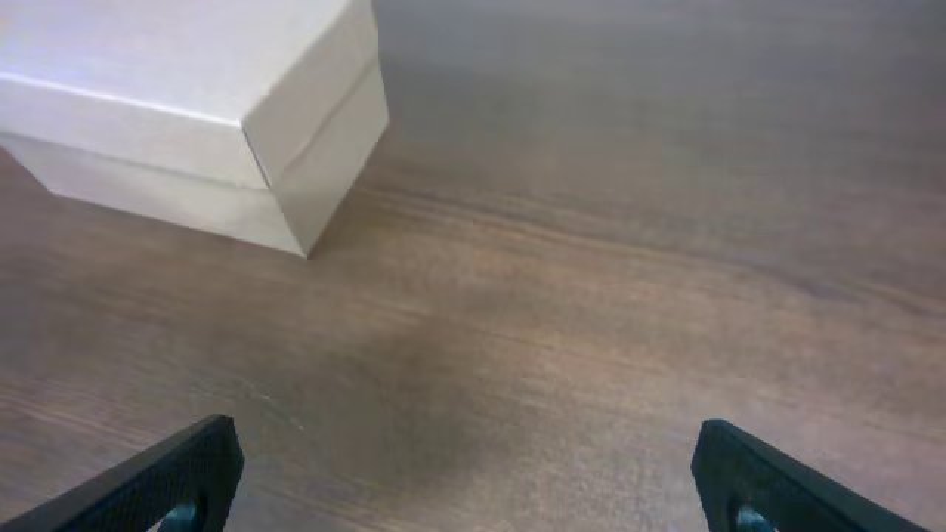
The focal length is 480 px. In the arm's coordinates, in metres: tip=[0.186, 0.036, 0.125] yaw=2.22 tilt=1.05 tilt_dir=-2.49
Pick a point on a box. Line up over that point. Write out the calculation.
Box: at (195, 108)
Spot straight below the gripper: (472, 530)
Offset right in the picture ≈ -0.123 m
Offset up in the picture ≈ 0.152 m
Picture right, in the arm's axes = (cos(yaw), sin(yaw)) = (cos(2.22), sin(2.22)) = (-0.605, 0.797)
Picture up, in the arm's axes = (-sin(yaw), cos(yaw)) = (-0.797, -0.605)
Move = offset right * picture right + offset up * picture up = -0.123 * (-0.605, 0.797) + 0.152 * (-0.797, -0.605) = (-0.047, -0.190) m
New position = tip + move = (0.186, 0.036) + (-0.047, -0.190) = (0.139, -0.154) m
Distance to move = sqrt((-0.047)^2 + (-0.190)^2) = 0.196 m
Lined up before moving (within 0.02 m)? 0.196 >= 0.02, so no
